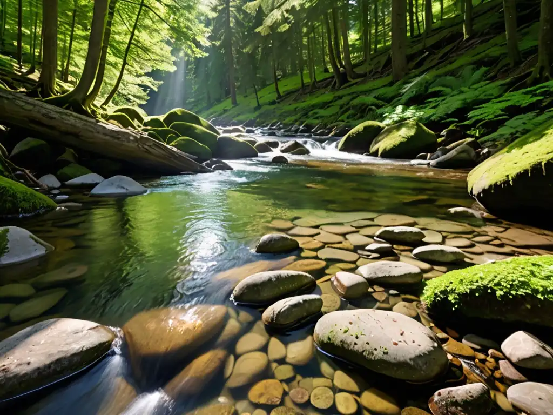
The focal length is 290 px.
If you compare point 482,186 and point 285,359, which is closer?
point 285,359

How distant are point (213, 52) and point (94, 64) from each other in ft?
120

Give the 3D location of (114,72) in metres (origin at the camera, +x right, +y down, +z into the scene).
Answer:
(-8.35, -6.96, 15.17)

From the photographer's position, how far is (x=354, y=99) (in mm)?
18406

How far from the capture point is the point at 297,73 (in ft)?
133

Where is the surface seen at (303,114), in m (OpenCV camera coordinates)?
(2.01, -6.98, 22.12)

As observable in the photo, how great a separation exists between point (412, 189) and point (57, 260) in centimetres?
591

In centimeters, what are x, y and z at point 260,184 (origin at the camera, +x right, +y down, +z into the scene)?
(-38, -54, 697)

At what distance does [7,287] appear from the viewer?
7.47 feet

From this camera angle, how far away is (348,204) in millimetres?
4996

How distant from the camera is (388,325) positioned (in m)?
1.67

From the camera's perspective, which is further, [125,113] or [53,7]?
[125,113]

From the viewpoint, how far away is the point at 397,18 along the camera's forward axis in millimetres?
14883

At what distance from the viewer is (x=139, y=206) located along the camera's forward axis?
4891 millimetres

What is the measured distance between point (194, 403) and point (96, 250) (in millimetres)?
2361

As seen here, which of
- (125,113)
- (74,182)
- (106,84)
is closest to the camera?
(74,182)

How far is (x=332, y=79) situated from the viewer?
27.8 metres

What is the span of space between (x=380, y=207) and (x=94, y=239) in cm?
404

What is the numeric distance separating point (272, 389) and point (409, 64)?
72.8 feet

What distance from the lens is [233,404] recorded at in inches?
53.1

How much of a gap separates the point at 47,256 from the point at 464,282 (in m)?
3.57

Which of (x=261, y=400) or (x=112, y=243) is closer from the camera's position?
(x=261, y=400)

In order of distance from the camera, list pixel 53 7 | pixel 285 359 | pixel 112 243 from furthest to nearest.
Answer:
pixel 53 7, pixel 112 243, pixel 285 359
